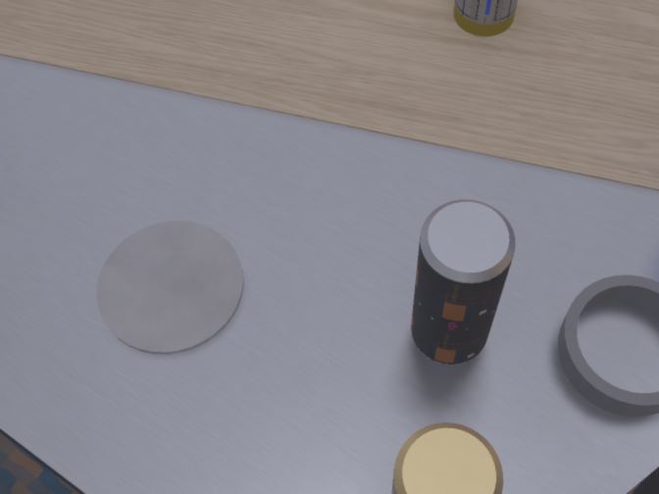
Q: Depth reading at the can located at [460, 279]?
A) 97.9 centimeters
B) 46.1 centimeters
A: B
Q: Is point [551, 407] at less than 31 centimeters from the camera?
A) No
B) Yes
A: A
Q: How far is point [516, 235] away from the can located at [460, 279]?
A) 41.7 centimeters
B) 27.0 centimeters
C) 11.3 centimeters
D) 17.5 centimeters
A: D
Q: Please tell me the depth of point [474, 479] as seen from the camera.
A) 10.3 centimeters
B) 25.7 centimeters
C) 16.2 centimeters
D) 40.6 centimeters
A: D
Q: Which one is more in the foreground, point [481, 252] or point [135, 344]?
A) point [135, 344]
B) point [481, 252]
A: B
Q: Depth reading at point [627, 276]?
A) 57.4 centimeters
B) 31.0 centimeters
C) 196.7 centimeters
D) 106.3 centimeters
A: A
